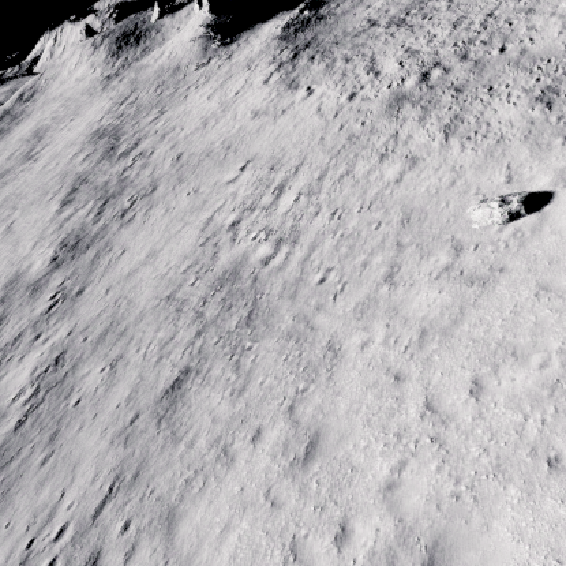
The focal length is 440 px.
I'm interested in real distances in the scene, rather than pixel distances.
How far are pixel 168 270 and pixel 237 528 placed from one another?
48.3 feet

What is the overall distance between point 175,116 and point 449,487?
4052 centimetres

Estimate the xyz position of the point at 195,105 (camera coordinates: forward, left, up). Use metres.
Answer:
(41.46, 7.21, 15.02)

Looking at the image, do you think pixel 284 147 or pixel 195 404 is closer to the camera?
pixel 195 404

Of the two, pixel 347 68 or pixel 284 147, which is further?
pixel 347 68

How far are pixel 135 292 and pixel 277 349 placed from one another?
34.6 feet

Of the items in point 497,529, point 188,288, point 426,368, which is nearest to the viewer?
point 497,529

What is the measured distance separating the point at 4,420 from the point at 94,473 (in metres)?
6.93

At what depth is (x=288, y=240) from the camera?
19.0 m

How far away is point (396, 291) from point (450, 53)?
1723 centimetres

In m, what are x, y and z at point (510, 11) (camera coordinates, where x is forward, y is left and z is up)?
(23.89, -12.27, 14.33)

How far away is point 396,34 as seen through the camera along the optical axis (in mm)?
31011

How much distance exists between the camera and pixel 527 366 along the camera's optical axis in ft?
28.1

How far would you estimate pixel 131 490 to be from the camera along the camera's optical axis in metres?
12.5

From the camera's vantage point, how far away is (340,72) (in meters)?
30.6

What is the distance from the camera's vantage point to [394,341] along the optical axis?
1147 centimetres

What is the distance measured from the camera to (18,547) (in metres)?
12.7

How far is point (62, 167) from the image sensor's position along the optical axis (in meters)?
46.0

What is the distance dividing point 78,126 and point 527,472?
201 ft

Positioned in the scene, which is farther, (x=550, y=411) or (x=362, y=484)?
(x=362, y=484)

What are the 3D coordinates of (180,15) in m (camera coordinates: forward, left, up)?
(80.74, 15.99, 43.15)

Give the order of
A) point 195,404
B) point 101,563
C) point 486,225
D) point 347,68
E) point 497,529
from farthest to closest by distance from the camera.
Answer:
point 347,68
point 195,404
point 486,225
point 101,563
point 497,529

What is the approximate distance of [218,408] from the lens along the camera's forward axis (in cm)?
1347
